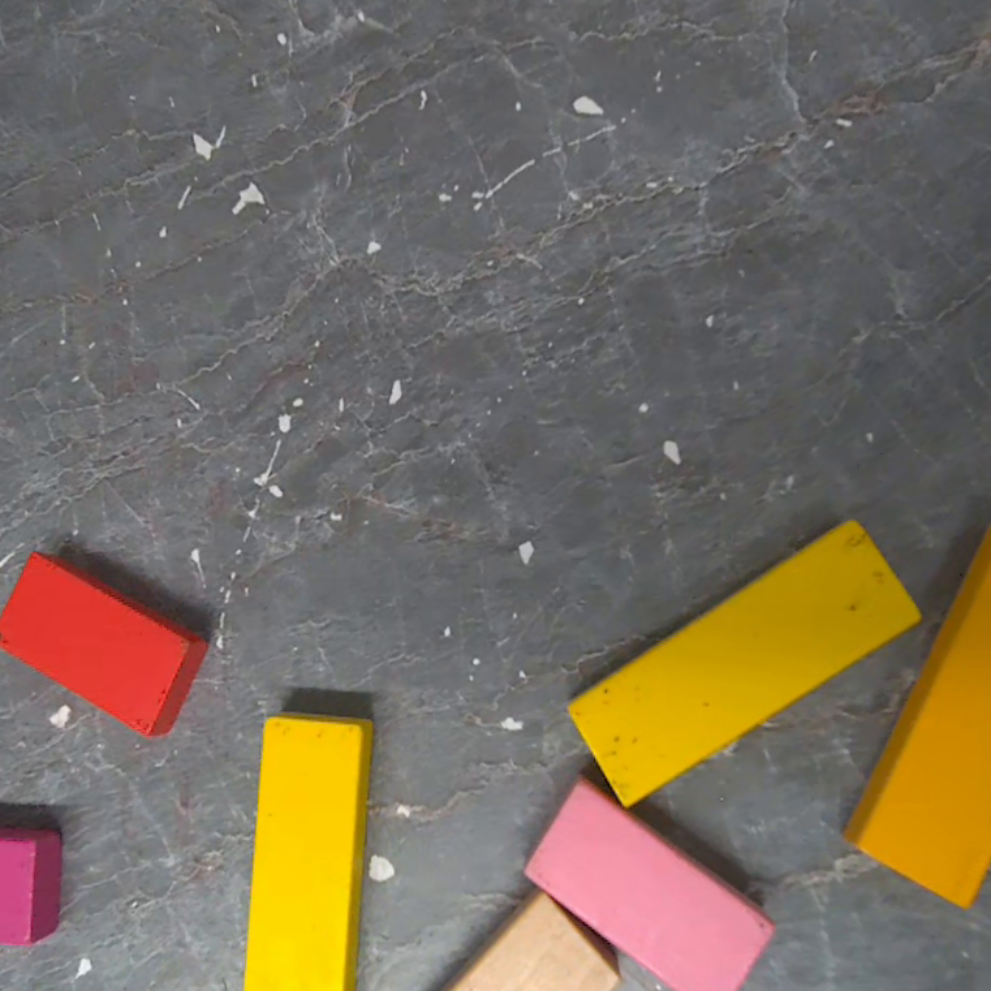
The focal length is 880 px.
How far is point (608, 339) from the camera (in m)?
0.266
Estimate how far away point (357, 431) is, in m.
0.275
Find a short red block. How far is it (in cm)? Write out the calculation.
Pixel: (99, 645)
Opposite edges: (9, 599), (187, 693)
Apparent size = sqrt((187 - 9)**2 + (693 - 599)**2) = 201 px
True size ~ 6.2 cm
Distance from the camera = focal length * true size / apparent size = 880 * 6.2 / 201 = 27.1 cm
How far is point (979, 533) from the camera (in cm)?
24.5
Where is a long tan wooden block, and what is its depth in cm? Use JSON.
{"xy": [524, 960], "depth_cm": 23.8}
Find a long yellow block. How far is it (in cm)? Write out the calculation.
Pixel: (305, 891)
Opposite edges: (252, 879), (361, 887)
Apparent size = sqrt((361 - 252)**2 + (887 - 879)**2) = 109 px
True size ~ 3.2 cm
Distance from the camera = focal length * true size / apparent size = 880 * 3.2 / 109 = 25.8 cm
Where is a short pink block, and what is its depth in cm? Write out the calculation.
Pixel: (647, 897)
Opposite edges: (613, 947), (682, 854)
Apparent size = sqrt((682 - 613)**2 + (947 - 854)**2) = 116 px
True size ~ 3.0 cm
Distance from the camera = focal length * true size / apparent size = 880 * 3.0 / 116 = 22.8 cm
